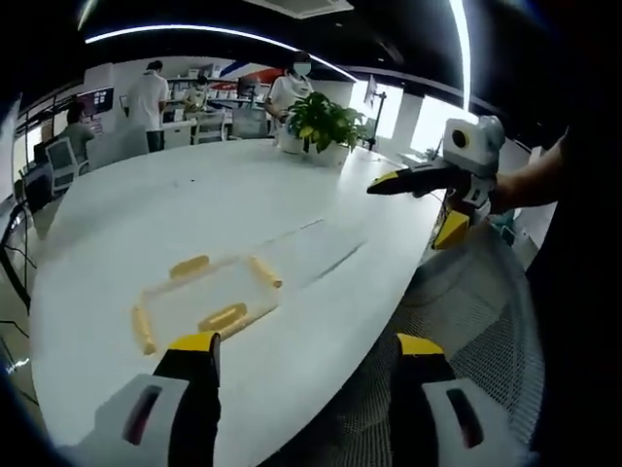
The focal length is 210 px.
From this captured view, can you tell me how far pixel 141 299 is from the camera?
201 mm

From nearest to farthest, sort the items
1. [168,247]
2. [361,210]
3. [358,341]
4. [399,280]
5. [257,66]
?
1. [358,341]
2. [168,247]
3. [399,280]
4. [361,210]
5. [257,66]

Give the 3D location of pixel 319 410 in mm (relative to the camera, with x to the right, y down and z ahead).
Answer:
(11, 167, 153)

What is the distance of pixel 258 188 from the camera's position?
547 millimetres

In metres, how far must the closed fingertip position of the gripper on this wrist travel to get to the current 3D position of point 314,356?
0.113

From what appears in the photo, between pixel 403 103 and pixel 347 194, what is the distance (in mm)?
5590

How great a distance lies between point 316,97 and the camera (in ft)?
2.568

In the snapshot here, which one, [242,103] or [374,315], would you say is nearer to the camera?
[374,315]

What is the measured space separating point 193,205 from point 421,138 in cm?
563.7

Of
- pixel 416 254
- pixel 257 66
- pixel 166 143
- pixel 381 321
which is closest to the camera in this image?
pixel 381 321

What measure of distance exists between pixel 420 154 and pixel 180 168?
16.541 ft

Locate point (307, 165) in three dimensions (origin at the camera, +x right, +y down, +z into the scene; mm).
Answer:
(-3, -317, 836)

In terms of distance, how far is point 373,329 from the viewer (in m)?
0.249

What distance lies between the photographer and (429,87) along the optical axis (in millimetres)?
3533

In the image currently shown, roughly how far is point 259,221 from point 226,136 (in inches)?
128.20

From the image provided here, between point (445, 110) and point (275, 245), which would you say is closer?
point (275, 245)

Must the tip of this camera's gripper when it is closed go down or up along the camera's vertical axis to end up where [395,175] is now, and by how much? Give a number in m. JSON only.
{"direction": "up", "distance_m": 0.137}

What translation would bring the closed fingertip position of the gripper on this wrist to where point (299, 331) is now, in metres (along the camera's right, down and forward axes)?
(-0.007, 0.057, 0.105)

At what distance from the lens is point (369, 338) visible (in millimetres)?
236

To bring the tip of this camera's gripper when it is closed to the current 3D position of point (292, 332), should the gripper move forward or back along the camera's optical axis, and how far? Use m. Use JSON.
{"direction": "forward", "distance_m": 0.103}

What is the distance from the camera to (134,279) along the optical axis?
22.0 centimetres

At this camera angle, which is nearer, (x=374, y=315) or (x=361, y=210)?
(x=374, y=315)

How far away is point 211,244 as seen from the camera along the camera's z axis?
32.3cm

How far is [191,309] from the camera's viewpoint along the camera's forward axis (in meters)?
0.217

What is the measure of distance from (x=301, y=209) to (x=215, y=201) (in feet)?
0.681

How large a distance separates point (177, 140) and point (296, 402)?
3381mm

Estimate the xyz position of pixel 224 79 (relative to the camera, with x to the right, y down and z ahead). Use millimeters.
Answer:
(-2248, -4308, 3893)
